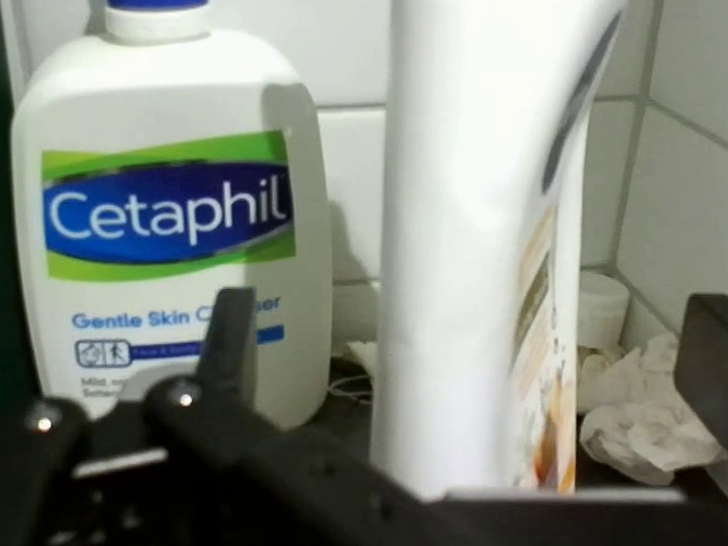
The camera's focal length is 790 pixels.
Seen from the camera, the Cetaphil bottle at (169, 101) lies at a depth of 221 mm.
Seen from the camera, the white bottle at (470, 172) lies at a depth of 135 mm.
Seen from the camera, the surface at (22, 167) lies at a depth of 226 mm.
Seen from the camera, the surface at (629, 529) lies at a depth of 94 mm.
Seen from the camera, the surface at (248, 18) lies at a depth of 272 mm.
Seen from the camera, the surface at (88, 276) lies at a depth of 241 mm.
